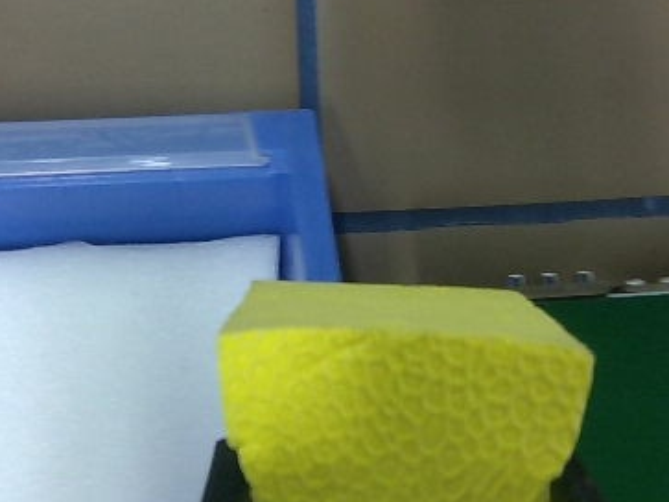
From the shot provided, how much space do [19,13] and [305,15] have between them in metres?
0.136

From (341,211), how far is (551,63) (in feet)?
0.423

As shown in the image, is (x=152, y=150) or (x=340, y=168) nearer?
(x=152, y=150)

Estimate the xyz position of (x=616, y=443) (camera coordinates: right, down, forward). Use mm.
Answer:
(109, 74, 337)

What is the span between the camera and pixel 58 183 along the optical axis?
0.328 m

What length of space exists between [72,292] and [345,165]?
13.7 cm

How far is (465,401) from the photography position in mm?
136

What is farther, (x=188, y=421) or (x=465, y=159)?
(x=465, y=159)

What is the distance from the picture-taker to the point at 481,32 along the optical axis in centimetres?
41.6

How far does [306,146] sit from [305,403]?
211 mm

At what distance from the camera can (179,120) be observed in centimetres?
34.9

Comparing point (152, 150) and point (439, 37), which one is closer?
point (152, 150)

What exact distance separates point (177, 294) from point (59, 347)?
0.173 ft

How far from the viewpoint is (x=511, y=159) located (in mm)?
414

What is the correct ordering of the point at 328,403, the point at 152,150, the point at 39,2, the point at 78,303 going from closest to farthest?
1. the point at 328,403
2. the point at 152,150
3. the point at 78,303
4. the point at 39,2

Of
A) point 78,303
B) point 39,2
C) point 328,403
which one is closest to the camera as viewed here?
point 328,403

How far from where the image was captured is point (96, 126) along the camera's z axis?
0.345 m

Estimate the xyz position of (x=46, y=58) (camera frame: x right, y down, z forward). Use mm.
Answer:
(-136, -91, 396)

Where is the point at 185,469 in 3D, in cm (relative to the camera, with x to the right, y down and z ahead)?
(-6.2, 8.9, 35.9)

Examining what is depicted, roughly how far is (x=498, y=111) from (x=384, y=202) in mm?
73

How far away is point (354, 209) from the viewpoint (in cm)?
40.5

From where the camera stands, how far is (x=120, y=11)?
0.401m

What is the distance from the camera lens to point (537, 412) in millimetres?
136
